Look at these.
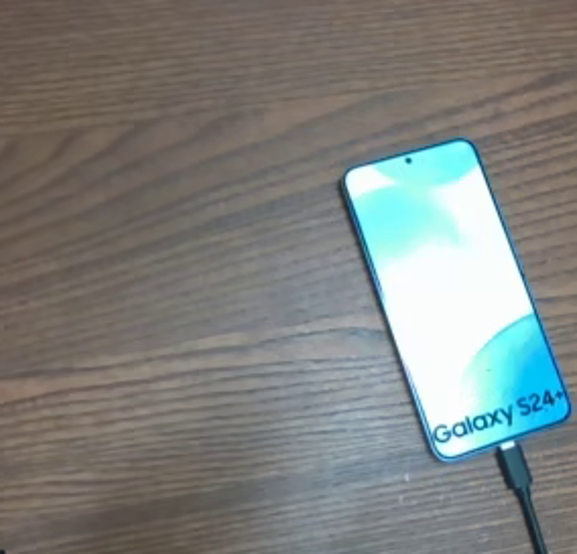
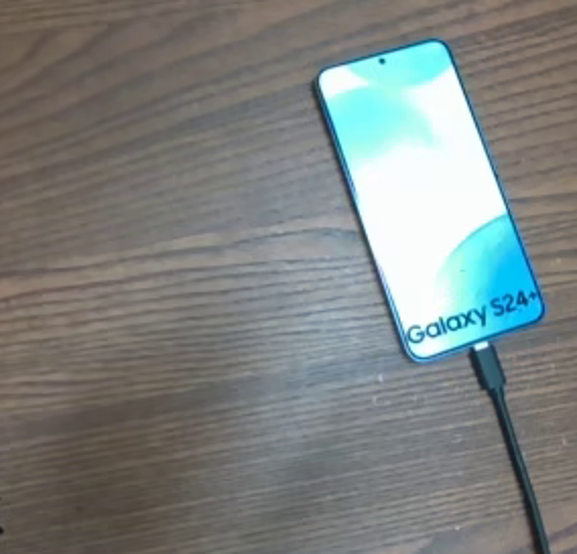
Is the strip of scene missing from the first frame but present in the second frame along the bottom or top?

Bottom

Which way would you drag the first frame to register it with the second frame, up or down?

Up

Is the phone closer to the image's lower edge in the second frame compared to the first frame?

No

